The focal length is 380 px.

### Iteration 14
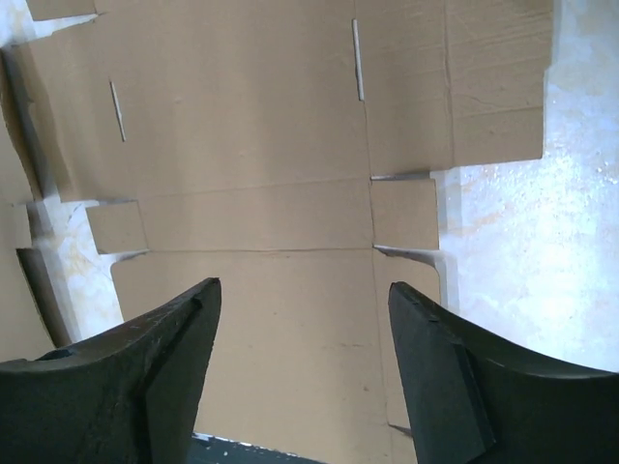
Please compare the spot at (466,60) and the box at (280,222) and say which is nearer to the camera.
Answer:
The spot at (466,60).

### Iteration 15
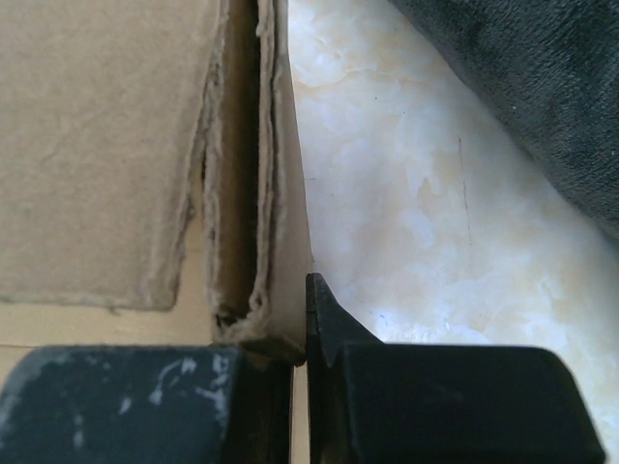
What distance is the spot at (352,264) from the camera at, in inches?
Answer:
8.6 inches.
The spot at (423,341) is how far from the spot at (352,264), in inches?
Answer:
2.3 inches.
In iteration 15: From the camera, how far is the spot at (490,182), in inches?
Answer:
8.8 inches.
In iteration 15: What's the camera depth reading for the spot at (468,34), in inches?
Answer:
5.6 inches.

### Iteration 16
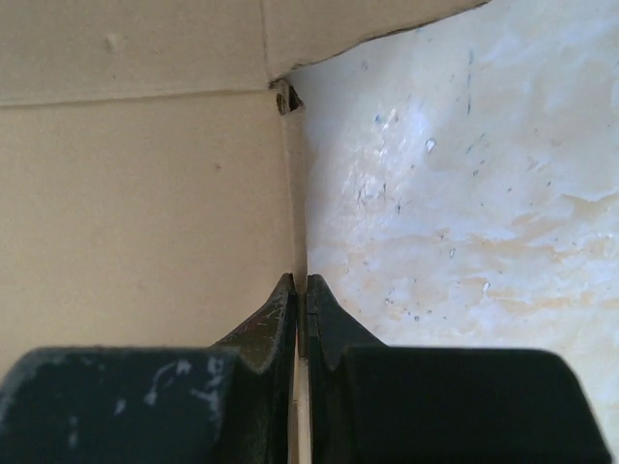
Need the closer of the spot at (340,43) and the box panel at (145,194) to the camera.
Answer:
The spot at (340,43).

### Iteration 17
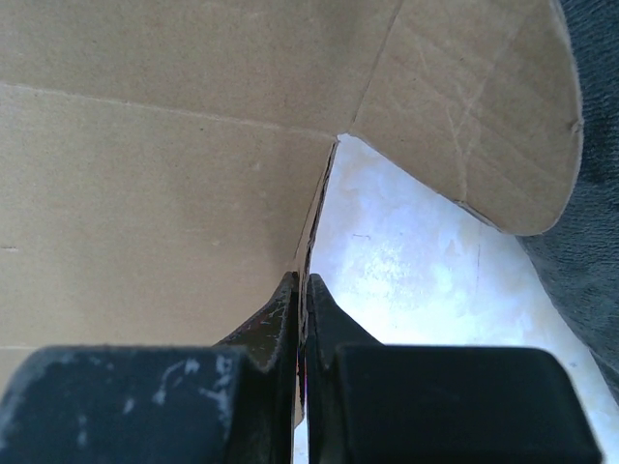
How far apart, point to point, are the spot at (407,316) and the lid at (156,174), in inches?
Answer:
8.8 inches.
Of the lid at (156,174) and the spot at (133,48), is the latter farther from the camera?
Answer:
No.
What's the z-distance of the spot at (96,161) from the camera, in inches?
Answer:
6.2 inches.
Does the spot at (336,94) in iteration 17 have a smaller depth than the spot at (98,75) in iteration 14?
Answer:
Yes.

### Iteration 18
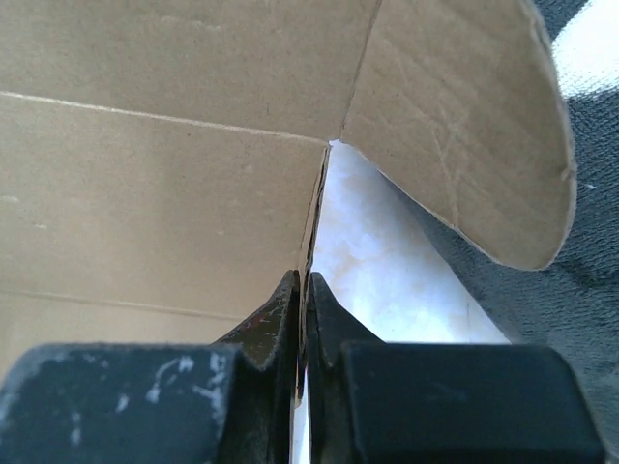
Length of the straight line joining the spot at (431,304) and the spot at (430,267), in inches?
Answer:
1.2 inches.
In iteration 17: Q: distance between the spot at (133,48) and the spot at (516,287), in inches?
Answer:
12.1 inches.
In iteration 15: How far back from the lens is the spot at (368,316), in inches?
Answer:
8.4 inches.
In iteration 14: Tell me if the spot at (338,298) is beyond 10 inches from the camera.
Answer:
Yes.
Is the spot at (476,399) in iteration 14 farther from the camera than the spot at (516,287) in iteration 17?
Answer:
No.
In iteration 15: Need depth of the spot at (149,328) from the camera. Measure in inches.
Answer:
6.2 inches.
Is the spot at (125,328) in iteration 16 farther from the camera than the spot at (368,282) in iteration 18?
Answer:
No.
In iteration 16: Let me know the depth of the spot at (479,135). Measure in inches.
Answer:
6.4 inches.
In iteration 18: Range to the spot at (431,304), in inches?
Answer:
12.5 inches.
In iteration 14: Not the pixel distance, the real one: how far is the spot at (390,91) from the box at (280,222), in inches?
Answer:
5.8 inches.
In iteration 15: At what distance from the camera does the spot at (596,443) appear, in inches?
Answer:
1.2 inches.
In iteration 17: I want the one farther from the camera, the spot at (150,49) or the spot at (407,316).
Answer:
The spot at (407,316).
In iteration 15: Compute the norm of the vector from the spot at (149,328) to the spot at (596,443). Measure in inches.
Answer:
6.2 inches.
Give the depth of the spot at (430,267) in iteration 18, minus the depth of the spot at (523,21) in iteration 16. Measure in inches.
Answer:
7.1 inches.
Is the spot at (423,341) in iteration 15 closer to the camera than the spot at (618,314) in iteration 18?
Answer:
No.
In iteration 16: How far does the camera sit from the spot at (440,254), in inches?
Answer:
7.4 inches.
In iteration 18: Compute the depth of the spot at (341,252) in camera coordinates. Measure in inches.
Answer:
12.9 inches.
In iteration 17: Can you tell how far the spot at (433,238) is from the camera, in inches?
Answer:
11.8 inches.
